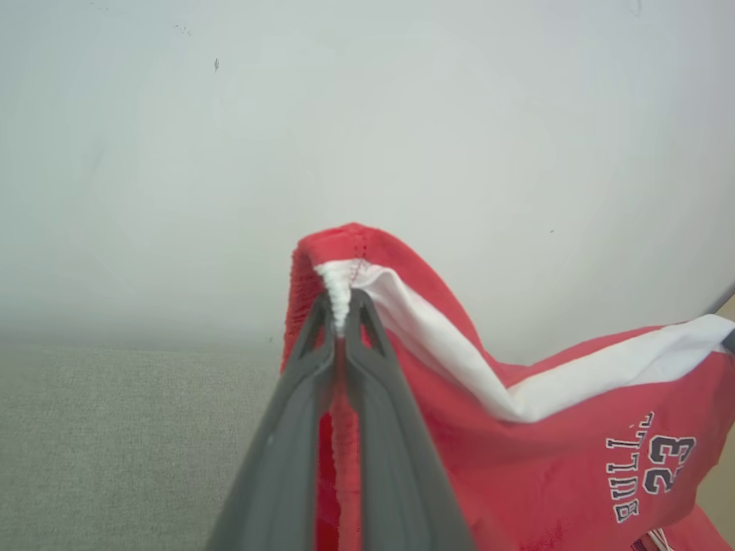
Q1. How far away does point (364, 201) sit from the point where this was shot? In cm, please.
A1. 48.4 centimetres.

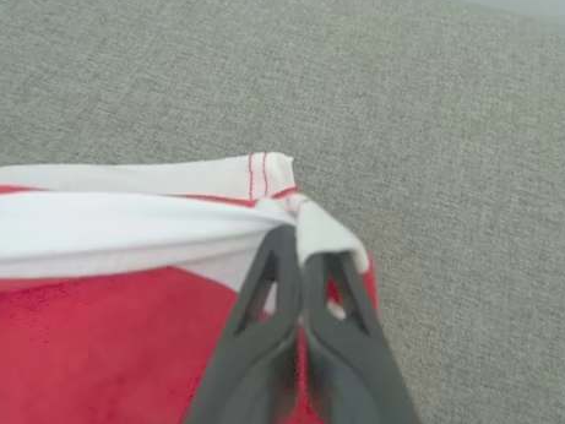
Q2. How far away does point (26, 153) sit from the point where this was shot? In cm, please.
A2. 21.8 centimetres.

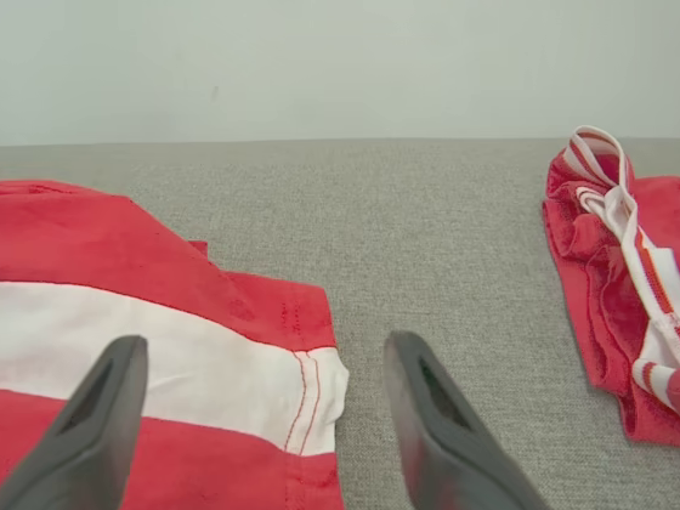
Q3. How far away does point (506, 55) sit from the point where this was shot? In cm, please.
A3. 60.4 centimetres.

